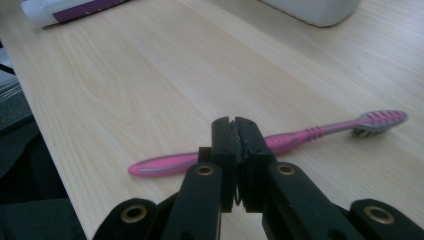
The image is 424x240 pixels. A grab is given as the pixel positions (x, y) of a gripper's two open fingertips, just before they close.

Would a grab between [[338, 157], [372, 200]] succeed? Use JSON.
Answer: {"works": false, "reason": "misses"}

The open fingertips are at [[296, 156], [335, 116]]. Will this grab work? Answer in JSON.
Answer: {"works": false, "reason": "slips"}

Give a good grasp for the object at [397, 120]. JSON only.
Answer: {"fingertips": [[324, 114], [342, 150]]}

